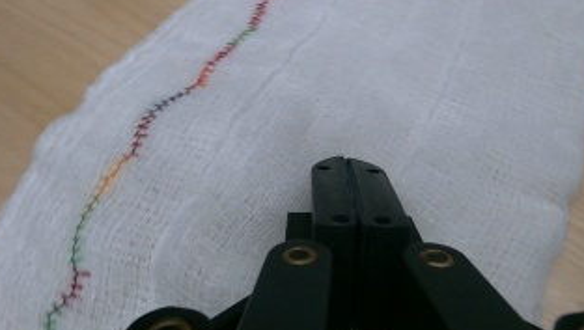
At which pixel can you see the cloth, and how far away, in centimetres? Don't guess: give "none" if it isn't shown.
<336, 96>, 13.2 centimetres
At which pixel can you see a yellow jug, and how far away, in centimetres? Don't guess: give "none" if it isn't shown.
none
